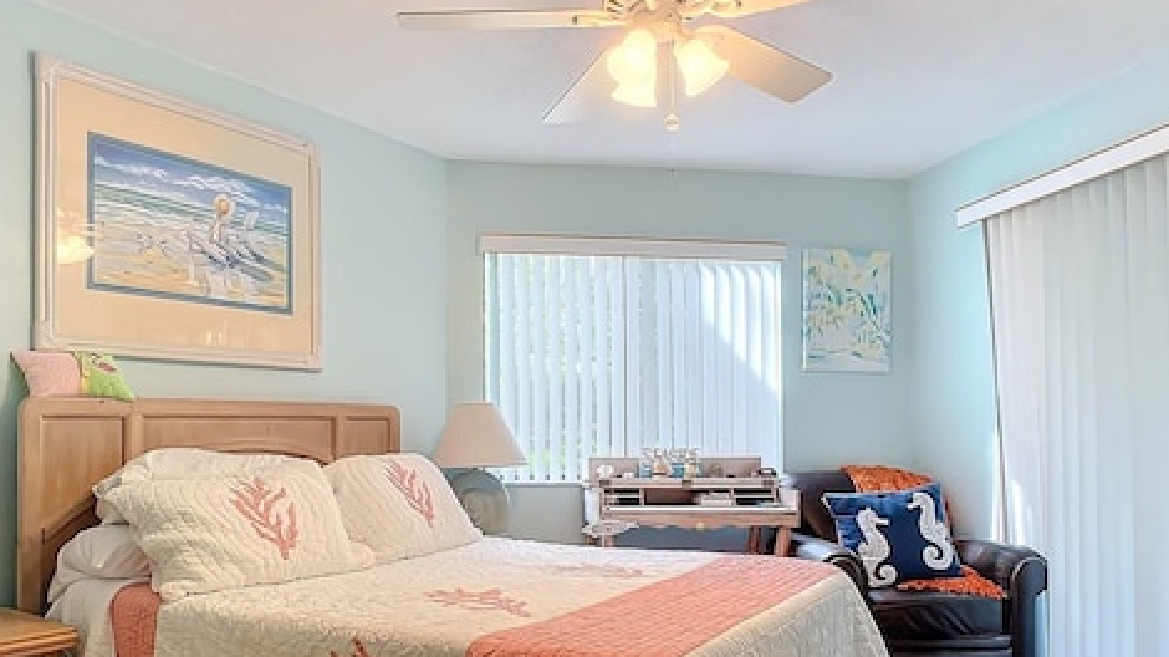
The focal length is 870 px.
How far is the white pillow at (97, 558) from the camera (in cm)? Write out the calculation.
Endpoints: (47, 596), (148, 570)
Actual span ≈ 29.2 cm
Span in pixels = √((148 - 47)² + (596 - 570)²) = 104 px
Depth = focal length · actual span / span in pixels = 870 · 29.2 / 104 = 244.3 cm
